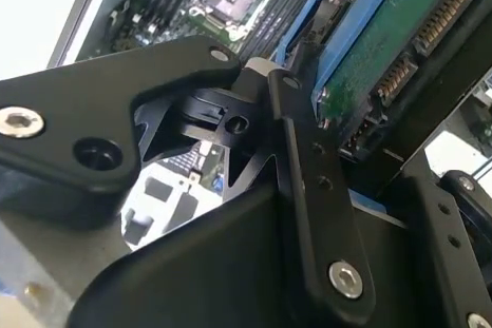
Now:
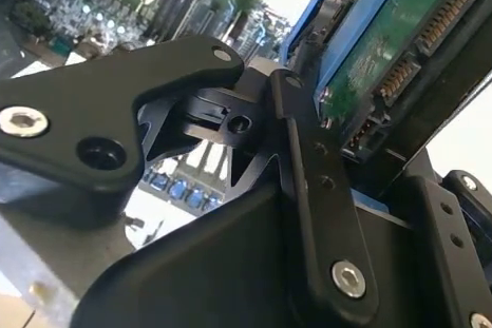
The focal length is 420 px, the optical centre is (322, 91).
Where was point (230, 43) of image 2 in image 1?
hidden
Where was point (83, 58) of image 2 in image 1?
hidden
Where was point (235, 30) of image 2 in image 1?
hidden
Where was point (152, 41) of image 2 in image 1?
hidden
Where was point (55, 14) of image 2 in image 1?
hidden
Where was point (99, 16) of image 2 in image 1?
hidden
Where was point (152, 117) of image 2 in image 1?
on the gripper
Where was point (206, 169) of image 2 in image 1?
hidden
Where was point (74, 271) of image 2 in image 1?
on the gripper
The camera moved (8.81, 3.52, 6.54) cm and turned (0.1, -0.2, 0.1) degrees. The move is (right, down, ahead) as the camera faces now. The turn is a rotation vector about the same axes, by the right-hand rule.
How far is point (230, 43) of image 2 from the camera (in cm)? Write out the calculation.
Match in image 1: hidden, so can't triangulate
Depth ~ 49.1 cm
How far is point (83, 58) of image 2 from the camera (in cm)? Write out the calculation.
Match in image 1: hidden, so can't triangulate
Depth ~ 47.8 cm
